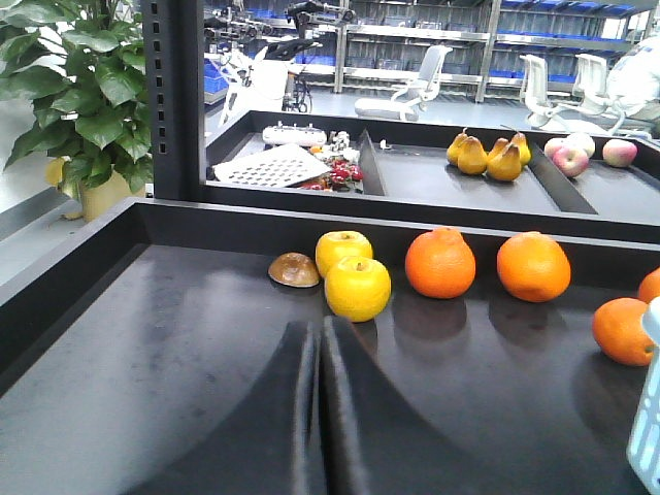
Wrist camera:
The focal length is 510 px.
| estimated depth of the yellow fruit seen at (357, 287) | 65.5 cm |
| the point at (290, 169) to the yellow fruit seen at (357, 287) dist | 56.1 cm |
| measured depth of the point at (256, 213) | 82.6 cm |
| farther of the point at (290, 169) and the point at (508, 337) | the point at (290, 169) |
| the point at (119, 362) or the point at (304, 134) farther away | the point at (304, 134) |
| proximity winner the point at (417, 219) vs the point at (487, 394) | the point at (487, 394) |
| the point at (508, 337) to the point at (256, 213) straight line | 41.5 cm |
